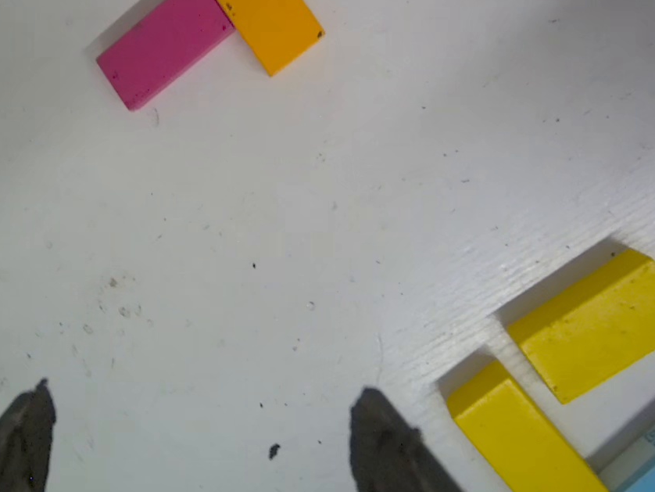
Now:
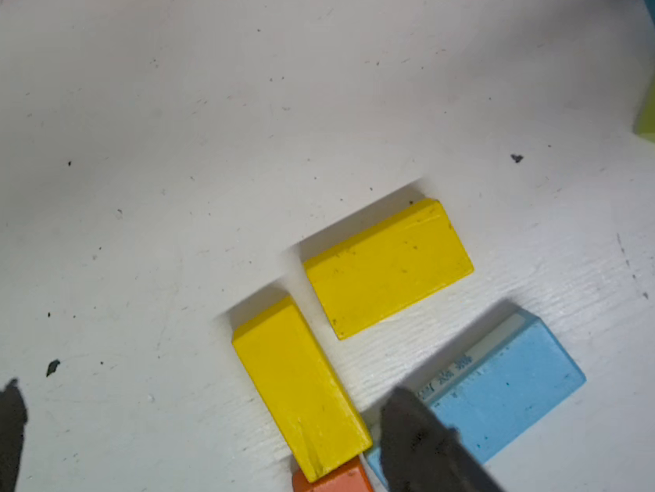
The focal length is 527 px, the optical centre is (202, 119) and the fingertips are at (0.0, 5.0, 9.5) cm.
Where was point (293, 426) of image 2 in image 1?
[524, 483]
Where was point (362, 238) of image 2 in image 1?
[572, 303]
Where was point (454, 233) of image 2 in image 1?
out of view
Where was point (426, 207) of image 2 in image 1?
[638, 267]
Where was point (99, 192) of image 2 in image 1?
[288, 288]
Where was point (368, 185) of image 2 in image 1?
[564, 244]
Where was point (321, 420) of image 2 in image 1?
[553, 476]
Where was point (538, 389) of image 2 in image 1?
out of view
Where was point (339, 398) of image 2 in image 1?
[569, 454]
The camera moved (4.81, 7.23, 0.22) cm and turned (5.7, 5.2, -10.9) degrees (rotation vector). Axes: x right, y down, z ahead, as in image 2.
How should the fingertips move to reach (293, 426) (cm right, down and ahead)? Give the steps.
In image 1: (524, 483)
Lens distortion: small
Corrected for the turn = (524, 483) rotated by (-5.7, -5.2, 10.9) degrees = (404, 601)
Shift in y = 601 - 426 = 175 px
Pixels from centre = 601 - 119 = 482 px
Depth = (focal length · move down - pixels from centre · move ahead) / shift = (527 · 7.23 - 482 · 0.22) / 175 = (3810.21 - 106.04) / 175 = 3704.17 / 175 = 21.2 cm
Right of the camera ≈ 3.6 cm
Down from the camera ≈ 11.6 cm
Offset = (right, down, depth) - fingertips = (3.6, 11.6, 21.2) - (0.0, 5.0, 9.5) = (3.6, 6.6, 11.7) cm
Would the fingertips close on that exact spot? no
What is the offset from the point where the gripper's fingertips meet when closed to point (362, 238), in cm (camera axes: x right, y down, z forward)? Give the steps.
In image 1: (572, 303)
Lens distortion: small
Corrected for the turn = (572, 303) rotated by (-5.7, -5.2, 10.9) degrees = (475, 415)
Shift in y = 415 - 238 = 177 px
Pixels from centre = 415 - 119 = 296 px
Depth = (focal length · move down - pixels from centre · move ahead) / shift = (527 · 7.23 - 296 · 0.22) / 177 = (3810.21 - 65.12) / 177 = 3745.09 / 177 = 21.2 cm
Right of the camera ≈ 6.4 cm
Down from the camera ≈ 4.5 cm
Offset = (right, down, depth) - fingertips = (6.4, 4.5, 21.2) - (0.0, 5.0, 9.5) = (6.4, -0.5, 11.7) cm
Would the fingertips close on that exact spot? no
